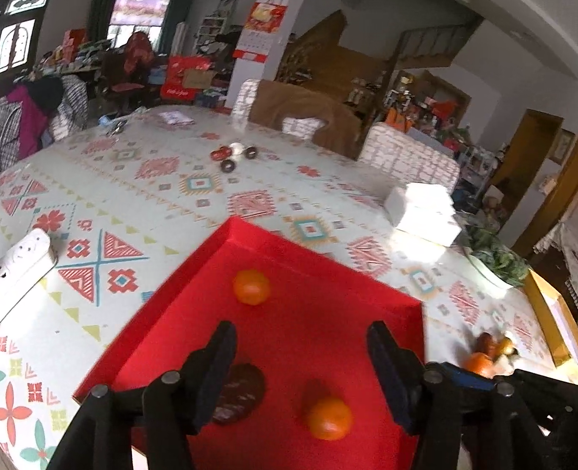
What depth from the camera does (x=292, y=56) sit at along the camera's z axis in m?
2.96

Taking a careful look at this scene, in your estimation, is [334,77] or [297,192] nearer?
[297,192]

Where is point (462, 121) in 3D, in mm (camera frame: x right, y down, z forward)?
(3000, -2093, 3526)

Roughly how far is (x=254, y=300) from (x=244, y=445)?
121mm

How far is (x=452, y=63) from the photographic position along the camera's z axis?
10.249ft

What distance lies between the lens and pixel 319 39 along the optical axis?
3171mm

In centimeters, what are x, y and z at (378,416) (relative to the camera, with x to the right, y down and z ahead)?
(7.4, 15.1, 17.0)

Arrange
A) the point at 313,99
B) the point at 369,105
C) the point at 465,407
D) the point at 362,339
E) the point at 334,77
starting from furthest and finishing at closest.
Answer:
the point at 334,77, the point at 369,105, the point at 313,99, the point at 362,339, the point at 465,407

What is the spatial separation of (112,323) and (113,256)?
83 mm

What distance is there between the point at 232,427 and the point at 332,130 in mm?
913

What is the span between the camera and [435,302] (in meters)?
0.32

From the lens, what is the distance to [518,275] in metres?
0.41

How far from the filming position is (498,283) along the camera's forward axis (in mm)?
410

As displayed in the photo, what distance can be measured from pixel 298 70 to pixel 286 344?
3.94 meters

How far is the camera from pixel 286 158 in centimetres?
56.0

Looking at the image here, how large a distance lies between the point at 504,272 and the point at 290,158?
53.9cm

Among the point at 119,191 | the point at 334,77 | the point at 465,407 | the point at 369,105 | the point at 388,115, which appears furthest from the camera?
the point at 334,77

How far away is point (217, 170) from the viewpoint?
43.0 centimetres

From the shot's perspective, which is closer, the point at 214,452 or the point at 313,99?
the point at 214,452

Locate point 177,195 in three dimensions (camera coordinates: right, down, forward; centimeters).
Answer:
(-15.6, -5.8, 34.1)

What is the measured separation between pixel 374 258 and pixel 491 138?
4636 mm

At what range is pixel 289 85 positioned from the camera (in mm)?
844
